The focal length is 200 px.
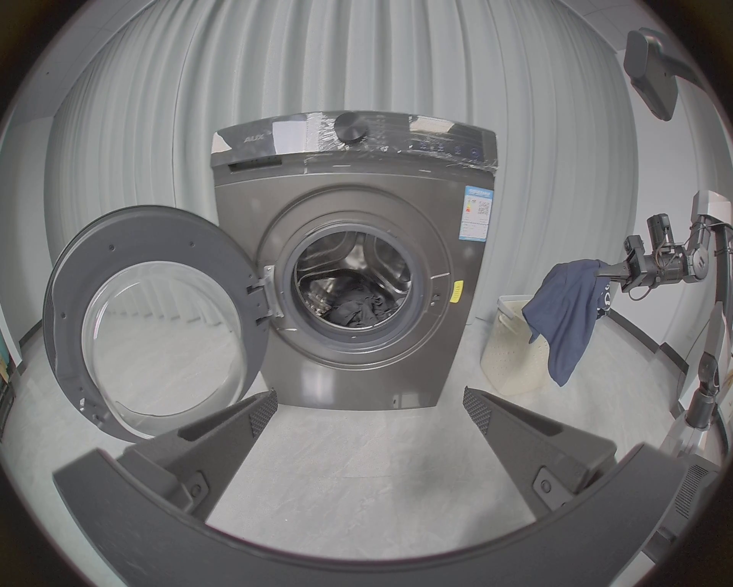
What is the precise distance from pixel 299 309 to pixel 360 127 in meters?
0.420

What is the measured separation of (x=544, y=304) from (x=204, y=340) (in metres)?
0.655

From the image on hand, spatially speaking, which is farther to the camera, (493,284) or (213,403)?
(493,284)

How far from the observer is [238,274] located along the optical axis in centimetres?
34.1

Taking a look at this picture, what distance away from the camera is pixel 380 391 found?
58.7 cm

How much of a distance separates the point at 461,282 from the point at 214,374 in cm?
57.8

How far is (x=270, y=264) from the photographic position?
416 mm

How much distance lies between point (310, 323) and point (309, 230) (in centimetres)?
24.1

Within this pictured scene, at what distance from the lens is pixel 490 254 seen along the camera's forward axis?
94.7cm

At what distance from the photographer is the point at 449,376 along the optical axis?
2.618 feet

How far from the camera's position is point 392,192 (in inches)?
13.65

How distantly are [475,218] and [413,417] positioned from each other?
2.160 ft

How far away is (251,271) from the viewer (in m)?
0.362

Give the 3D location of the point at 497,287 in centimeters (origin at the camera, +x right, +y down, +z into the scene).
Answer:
(78.3, -3.1, 105.0)

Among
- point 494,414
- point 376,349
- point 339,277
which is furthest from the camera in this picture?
point 339,277

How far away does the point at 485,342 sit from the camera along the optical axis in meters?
0.993

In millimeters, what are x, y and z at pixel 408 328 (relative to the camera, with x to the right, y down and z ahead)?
(108, 89, 490)

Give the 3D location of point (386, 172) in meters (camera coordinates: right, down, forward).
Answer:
(0.038, -0.221, 0.328)

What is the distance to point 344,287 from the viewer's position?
0.768 m

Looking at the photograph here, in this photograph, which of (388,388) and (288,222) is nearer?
(288,222)

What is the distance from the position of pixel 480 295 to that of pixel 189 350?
1.290 metres

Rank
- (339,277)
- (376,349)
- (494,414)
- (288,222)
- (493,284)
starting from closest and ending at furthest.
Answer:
1. (494,414)
2. (288,222)
3. (376,349)
4. (339,277)
5. (493,284)
